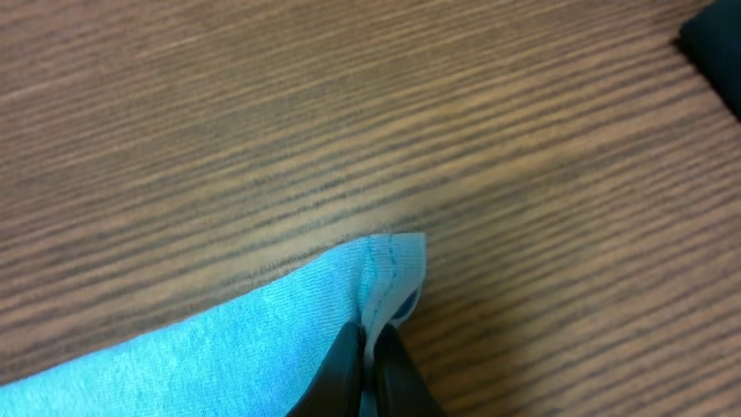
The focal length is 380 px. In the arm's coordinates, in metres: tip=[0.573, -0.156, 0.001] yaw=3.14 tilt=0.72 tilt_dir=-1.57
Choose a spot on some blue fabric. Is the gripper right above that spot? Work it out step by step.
Blue fabric: pixel (227, 364)
Where the gripper would land: (366, 344)
Offset right in the picture ≈ -0.036 m
Offset up in the picture ≈ -0.005 m
Picture right, in the arm's axes = (cos(yaw), sin(yaw)) = (cos(3.14), sin(3.14)) = (-1.000, 0.002)
Picture up, in the arm's axes = (-sin(yaw), cos(yaw)) = (-0.002, -1.000)
Move = offset right × picture right + offset up × picture up = -0.036 × (-1.000, 0.002) + (-0.005) × (-0.002, -1.000) = (0.036, 0.005) m
New position = tip + move = (0.573, -0.156) + (0.036, 0.005) = (0.609, -0.151) m
Distance to move = √(0.036² + 0.005²) = 0.036 m
Lined up (within 0.02 m)? 0.036 ≥ 0.02, so no
